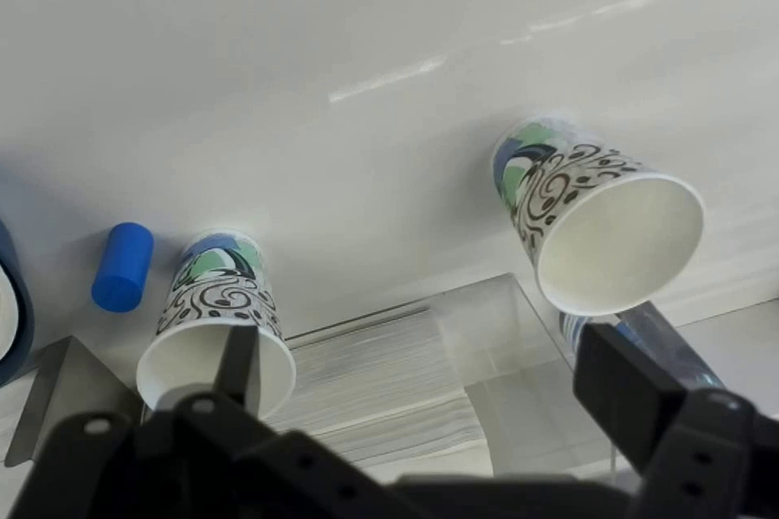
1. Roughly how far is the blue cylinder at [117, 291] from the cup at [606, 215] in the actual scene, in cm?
30.1 centimetres or so.
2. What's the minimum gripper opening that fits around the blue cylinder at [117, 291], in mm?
Around 28 millimetres across.
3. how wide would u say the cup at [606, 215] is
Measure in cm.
Somewhere near 11.4 centimetres.
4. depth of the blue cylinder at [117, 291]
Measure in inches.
I'd estimate 13.9 inches.
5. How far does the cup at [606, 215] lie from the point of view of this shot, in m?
It's about 0.366 metres away.
